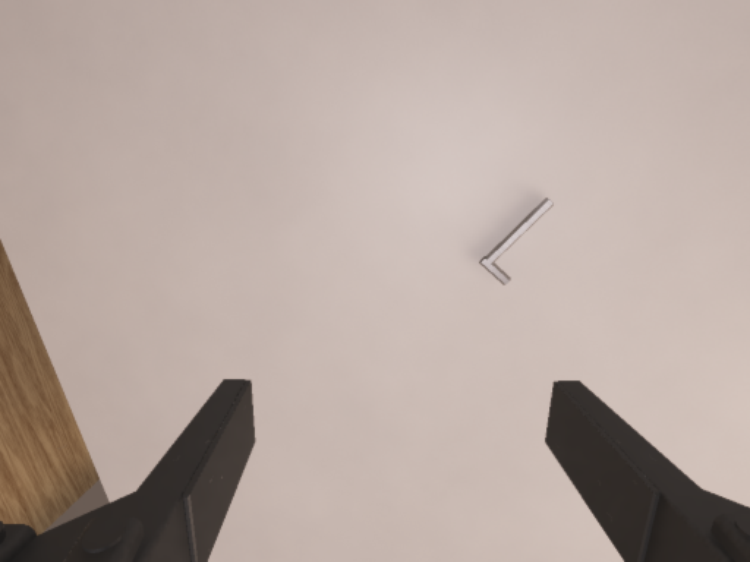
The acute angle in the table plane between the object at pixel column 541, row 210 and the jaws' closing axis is 51 deg.
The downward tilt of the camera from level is 71 deg.
